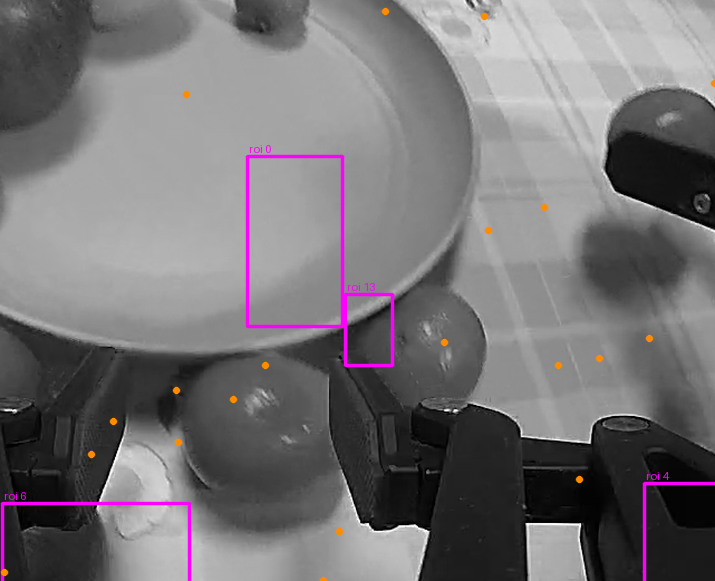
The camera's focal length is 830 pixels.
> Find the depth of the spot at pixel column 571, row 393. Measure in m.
0.246 metres
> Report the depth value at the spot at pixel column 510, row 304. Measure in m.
0.260 metres
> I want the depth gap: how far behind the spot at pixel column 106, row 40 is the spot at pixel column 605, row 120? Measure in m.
0.052 metres
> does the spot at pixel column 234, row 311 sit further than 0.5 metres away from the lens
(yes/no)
no
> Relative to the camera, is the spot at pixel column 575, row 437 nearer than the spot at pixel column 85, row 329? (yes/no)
no
